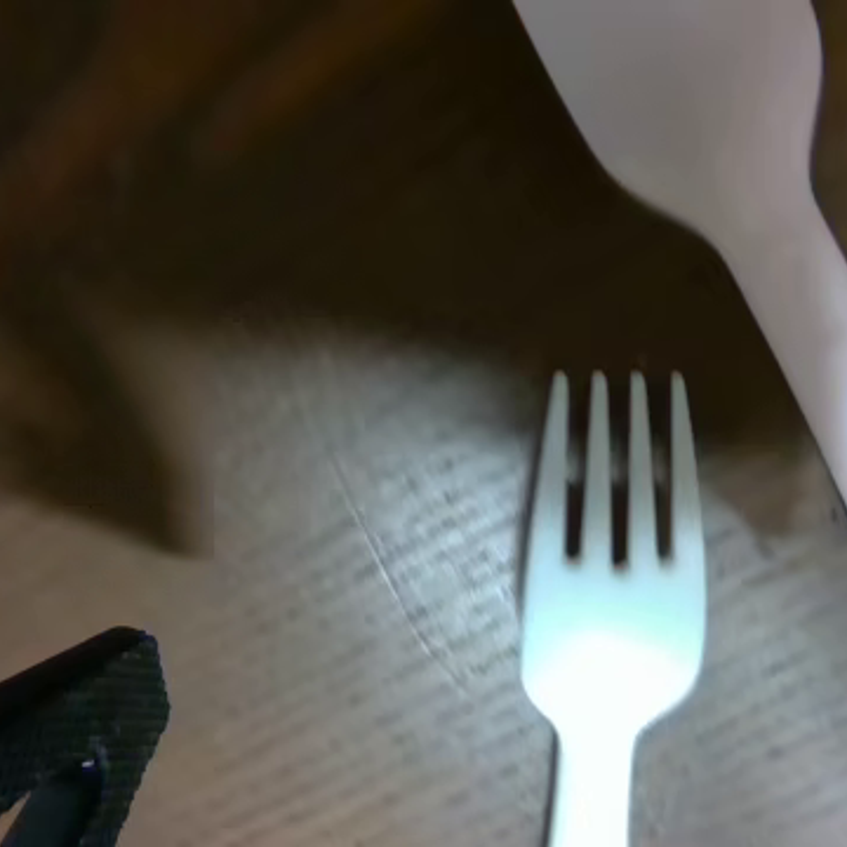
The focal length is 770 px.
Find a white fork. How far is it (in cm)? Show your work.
Position in the image: (612, 650)
Opposite edges: (523, 610), (704, 610)
Span in pixels = 704 - 523 = 181 px
Actual span ≈ 2.7 cm
Distance from the camera = focal length × actual span / span in pixels = 770 × 2.7 / 181 = 11.5 cm
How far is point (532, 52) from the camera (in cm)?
8.9
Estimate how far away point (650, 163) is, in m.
0.093
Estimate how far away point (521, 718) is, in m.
0.124
